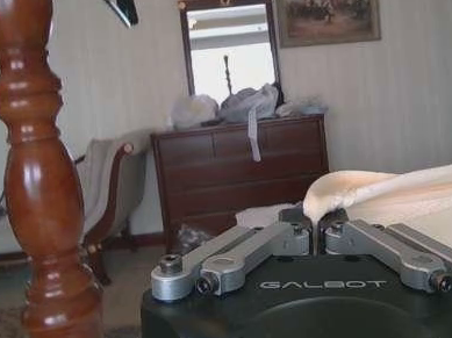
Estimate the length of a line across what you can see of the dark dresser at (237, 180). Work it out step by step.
Physical size: about 114.4 cm
Edge pixels: (160, 191), (328, 168)
Size in pixels = sqrt((328 - 160)^2 + (191 - 168)^2) = 170 px
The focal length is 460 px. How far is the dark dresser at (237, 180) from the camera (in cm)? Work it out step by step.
Distance from the camera = focal length * physical size / size in pixels = 460 * 114.4 / 170 = 309.6 cm
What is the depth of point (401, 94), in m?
3.690
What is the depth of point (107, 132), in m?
3.502
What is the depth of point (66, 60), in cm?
346.4
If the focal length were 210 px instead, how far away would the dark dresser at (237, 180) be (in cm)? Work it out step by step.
Distance from the camera = focal length * physical size / size in pixels = 210 * 114.4 / 170 = 141.3 cm
